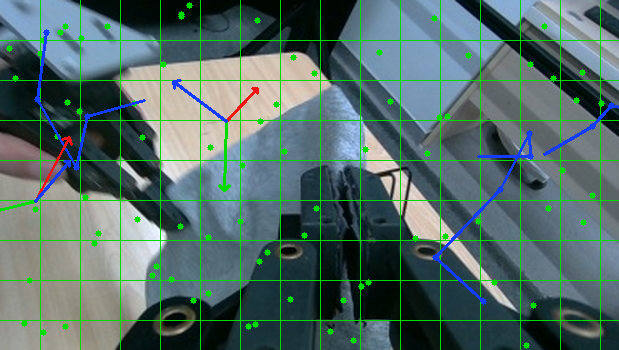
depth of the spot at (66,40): 17.9 cm
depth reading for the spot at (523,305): 130.8 cm
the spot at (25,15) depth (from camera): 16.8 cm
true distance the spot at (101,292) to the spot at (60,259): 6.0 cm
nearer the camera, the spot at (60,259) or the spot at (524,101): the spot at (60,259)
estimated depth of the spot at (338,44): 193.0 cm
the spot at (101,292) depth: 36.7 cm
